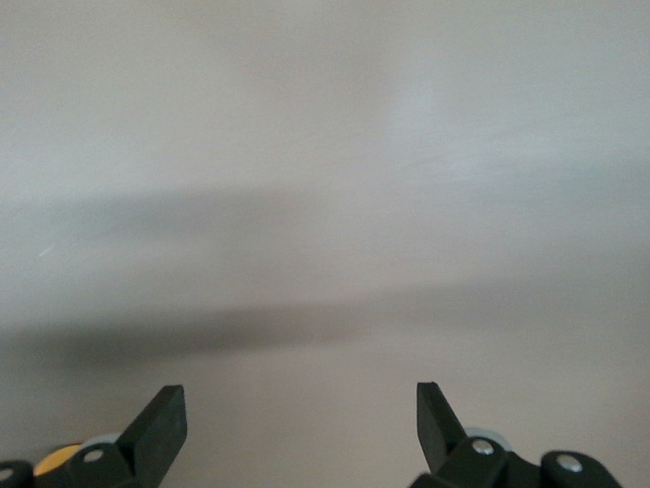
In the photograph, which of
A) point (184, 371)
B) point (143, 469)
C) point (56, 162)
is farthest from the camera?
point (184, 371)

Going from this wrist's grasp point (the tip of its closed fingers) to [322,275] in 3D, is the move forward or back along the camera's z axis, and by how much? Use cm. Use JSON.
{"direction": "forward", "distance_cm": 12.9}

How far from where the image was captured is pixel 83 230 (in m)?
0.271

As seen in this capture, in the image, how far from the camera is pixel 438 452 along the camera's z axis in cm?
12.0

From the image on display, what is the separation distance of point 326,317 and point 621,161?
9.71 inches

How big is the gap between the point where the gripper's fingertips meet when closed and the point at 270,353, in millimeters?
145

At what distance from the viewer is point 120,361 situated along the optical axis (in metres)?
0.291

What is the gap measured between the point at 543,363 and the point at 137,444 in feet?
0.996

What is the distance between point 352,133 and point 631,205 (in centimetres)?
21.6

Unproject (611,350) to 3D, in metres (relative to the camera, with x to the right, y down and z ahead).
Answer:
(0.226, 0.083, 0.310)

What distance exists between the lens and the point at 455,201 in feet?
0.950

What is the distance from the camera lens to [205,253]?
0.283m

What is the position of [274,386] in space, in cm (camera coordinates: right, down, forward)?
(-4.2, 11.1, 31.0)

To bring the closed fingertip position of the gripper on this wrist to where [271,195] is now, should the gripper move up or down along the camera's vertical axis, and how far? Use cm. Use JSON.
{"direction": "up", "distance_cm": 9.5}

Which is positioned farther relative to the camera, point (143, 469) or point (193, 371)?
point (193, 371)

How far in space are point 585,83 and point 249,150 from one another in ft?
0.800

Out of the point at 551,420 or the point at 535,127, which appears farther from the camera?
the point at 551,420

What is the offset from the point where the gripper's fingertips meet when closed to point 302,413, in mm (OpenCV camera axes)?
(-10, 75, 151)

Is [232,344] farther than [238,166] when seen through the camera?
Yes

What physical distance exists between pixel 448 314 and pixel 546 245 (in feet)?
0.297

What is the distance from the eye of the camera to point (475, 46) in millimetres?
273

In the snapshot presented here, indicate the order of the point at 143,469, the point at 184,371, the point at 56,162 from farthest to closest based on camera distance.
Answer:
the point at 184,371 > the point at 56,162 > the point at 143,469

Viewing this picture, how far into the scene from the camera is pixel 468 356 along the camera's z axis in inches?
12.17

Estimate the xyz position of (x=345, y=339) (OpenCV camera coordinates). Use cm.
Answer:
(1.4, 7.2, 30.4)

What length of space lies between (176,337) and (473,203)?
24.2cm

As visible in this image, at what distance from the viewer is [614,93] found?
279 mm

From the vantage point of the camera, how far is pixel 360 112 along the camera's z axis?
279mm
